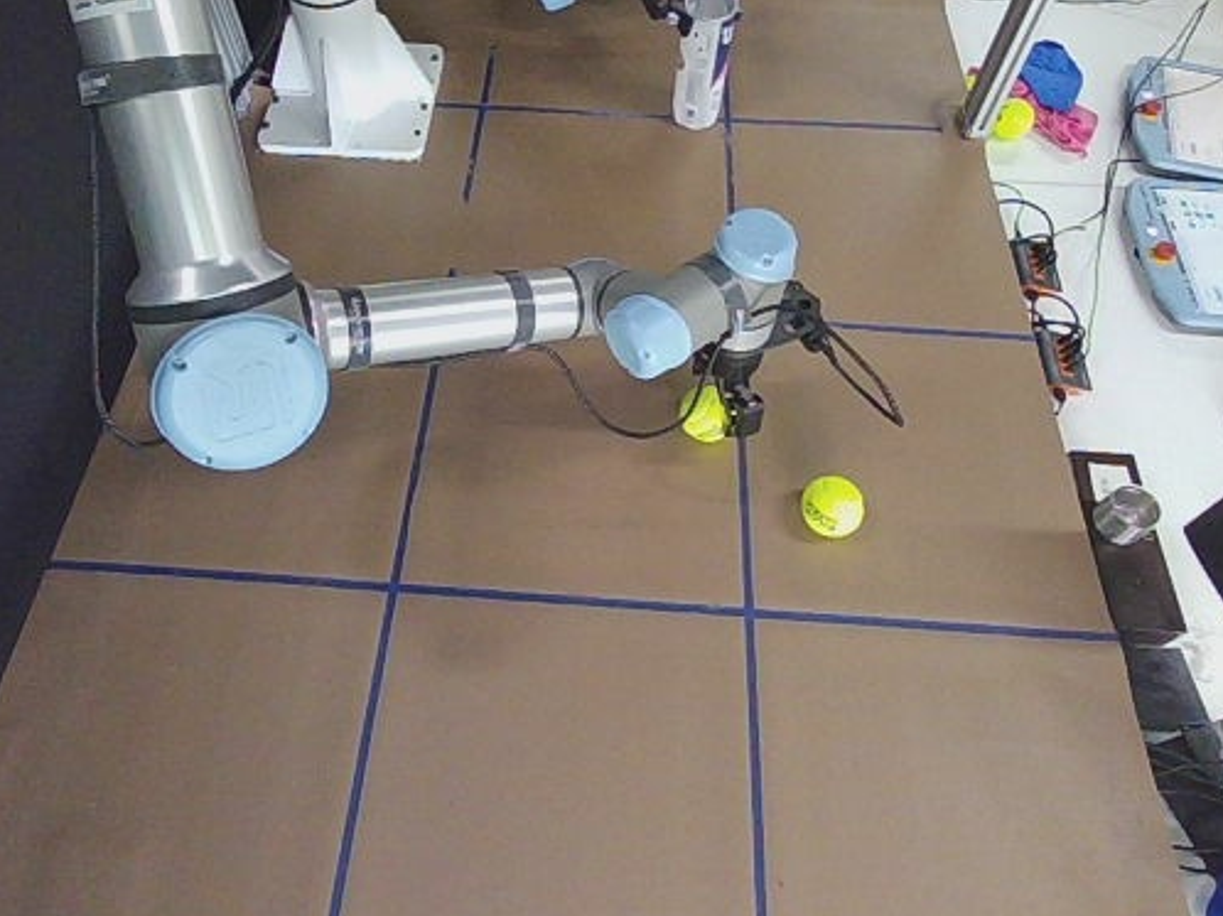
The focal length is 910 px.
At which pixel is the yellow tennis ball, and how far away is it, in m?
(833, 504), 1.019 m
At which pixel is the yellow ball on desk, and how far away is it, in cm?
(1015, 121), 154.9 cm
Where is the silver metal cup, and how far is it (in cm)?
(1125, 514), 108.8 cm
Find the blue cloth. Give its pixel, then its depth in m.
(1049, 69), 1.681 m
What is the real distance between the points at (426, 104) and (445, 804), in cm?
100.9
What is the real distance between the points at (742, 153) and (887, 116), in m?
0.260
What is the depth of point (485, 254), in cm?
130.5
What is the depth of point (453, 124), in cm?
146.1
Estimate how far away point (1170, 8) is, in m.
1.809
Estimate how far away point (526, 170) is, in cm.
140.2
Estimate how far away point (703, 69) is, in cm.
134.8
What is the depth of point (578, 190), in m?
1.382
